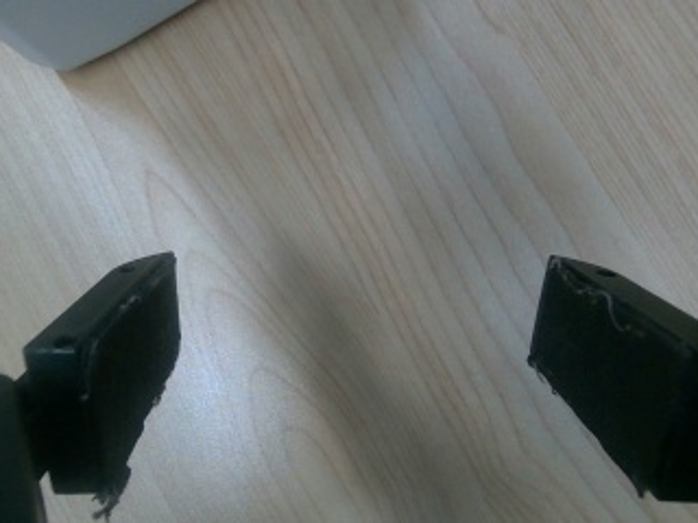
how far between point x=533, y=284 and point x=631, y=336
A. 14.7 cm
B. 8.6 cm

B

Point x=46, y=168 — depth?
A. 15.4 cm
B. 7.2 cm
C. 3.4 cm
D. 1.6 cm

A

Checking: how far is point x=533, y=284 from my camera right now?
A. 2.4 cm
B. 16.1 cm
C. 8.6 cm
D. 4.5 cm

B

Tell me how far into the scene point x=566, y=251 sits, measured from the camera.
A. 4.0 cm
B. 10.2 cm
C. 16.3 cm
D. 6.4 cm

C

Is the camera more than 4 cm away from point x=631, y=336?
A. No
B. Yes

B

How far into the scene is point x=395, y=308, counting from the camera?
A. 15.8 cm
B. 23.5 cm

A

Range to point x=289, y=495?
A. 21.7 cm
B. 15.3 cm
C. 10.8 cm

B

In this picture, how far from the camera is point x=35, y=229?
A. 33.2 cm
B. 15.3 cm

B

